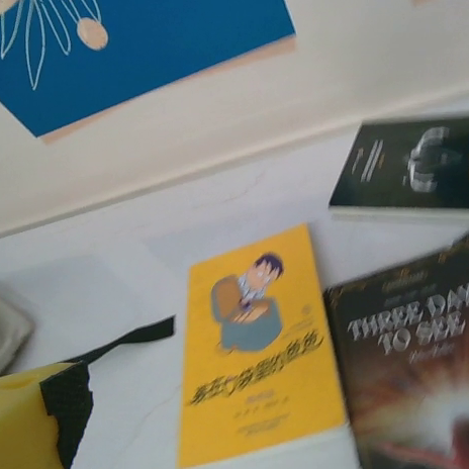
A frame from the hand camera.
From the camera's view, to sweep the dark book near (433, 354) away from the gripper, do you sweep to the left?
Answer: no
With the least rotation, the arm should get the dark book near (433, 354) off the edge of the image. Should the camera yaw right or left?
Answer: left
